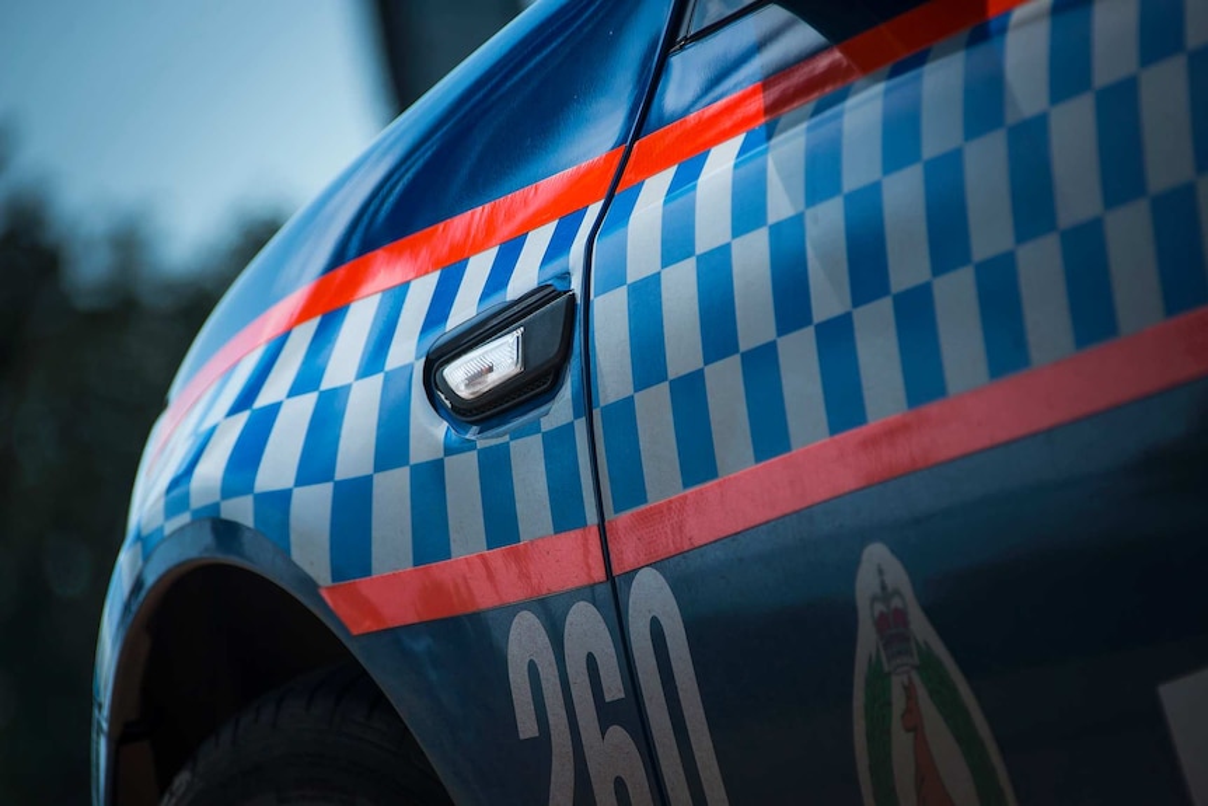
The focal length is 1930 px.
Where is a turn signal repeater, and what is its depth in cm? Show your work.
Position in the image: (502, 358)
Opposite edges: (433, 405), (573, 307)
Size in pixels = sqrt((573 - 433)^2 + (405 - 307)^2) = 171 px
Real size: about 12.5 cm
Depth = focal length * real size / size in pixels = 1930 * 12.5 / 171 = 141.1 cm
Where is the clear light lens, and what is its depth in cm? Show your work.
Position in the image: (486, 366)
Opposite edges: (449, 387), (523, 334)
Size in pixels = sqrt((523 - 449)^2 + (387 - 334)^2) = 91 px
Real size: about 6.7 cm
Depth = focal length * real size / size in pixels = 1930 * 6.7 / 91 = 142.1 cm
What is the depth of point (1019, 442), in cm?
114.9
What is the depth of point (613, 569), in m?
1.331
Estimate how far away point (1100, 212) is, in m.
1.120
